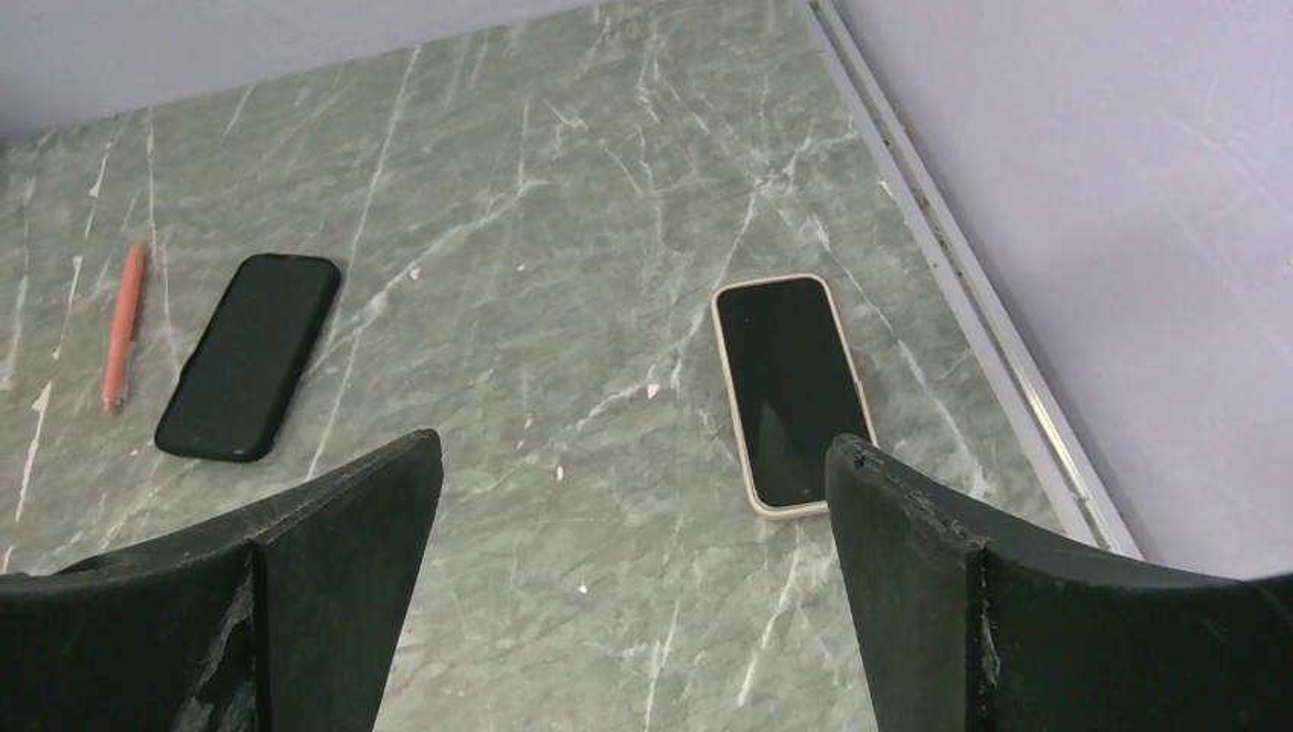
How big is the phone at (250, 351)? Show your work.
Physical size ≈ 15.0 cm
Edges: (205, 458), (292, 255)
Size in the image = sqrt((292 - 205)^2 + (458 - 255)^2) = 221 px
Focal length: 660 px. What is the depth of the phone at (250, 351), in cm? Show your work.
Depth = focal length * physical size / size in the image = 660 * 15.0 / 221 = 44.8 cm
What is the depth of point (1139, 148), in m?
0.315
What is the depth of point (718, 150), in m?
0.497
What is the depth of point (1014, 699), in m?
0.071
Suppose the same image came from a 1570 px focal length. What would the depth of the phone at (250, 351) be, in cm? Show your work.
Depth = focal length * physical size / size in the image = 1570 * 15.0 / 221 = 106.6 cm
